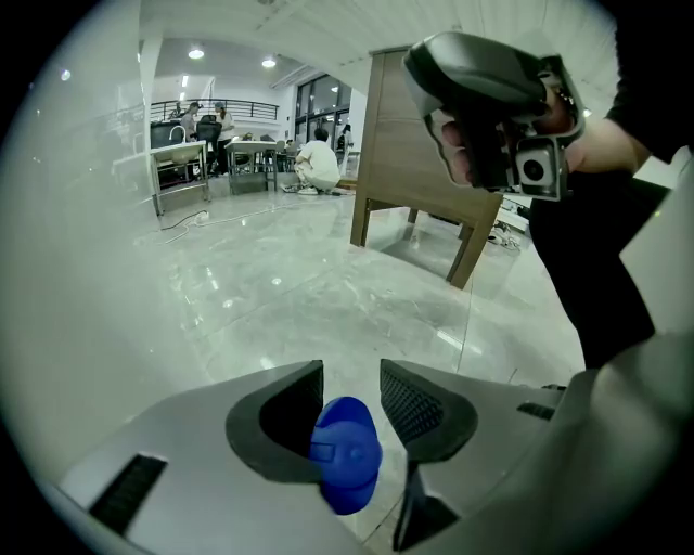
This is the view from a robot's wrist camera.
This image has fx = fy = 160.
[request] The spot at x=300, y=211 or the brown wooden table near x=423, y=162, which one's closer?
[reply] the brown wooden table near x=423, y=162
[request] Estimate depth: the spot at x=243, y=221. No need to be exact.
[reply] about 89 cm
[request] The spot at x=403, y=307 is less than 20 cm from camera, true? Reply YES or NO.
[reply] NO
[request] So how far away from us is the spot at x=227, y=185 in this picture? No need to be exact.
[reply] about 210 cm
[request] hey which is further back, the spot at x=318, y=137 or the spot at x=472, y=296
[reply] the spot at x=318, y=137
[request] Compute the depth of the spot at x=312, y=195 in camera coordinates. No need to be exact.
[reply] about 207 cm
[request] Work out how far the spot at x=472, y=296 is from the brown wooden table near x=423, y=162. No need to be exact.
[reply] about 45 cm
